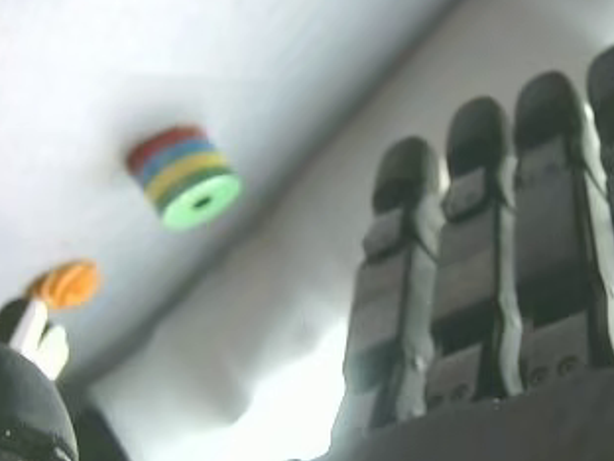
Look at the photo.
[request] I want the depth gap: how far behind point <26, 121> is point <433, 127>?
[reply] 12.5 cm farther.
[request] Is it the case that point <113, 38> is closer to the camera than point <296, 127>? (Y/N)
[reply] Y
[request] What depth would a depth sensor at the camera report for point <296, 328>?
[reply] Around 50.5 cm.
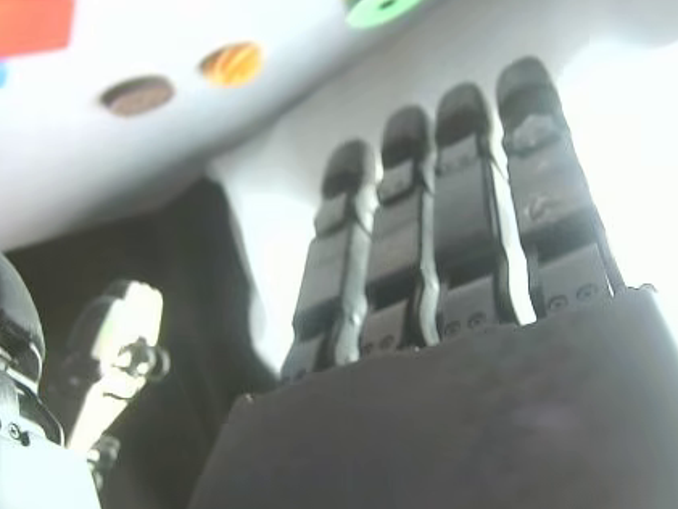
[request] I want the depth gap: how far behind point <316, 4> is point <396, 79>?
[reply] 11.6 cm farther.
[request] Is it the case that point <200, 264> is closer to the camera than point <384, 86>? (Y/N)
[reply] N
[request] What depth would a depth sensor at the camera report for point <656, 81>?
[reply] Around 32.7 cm.
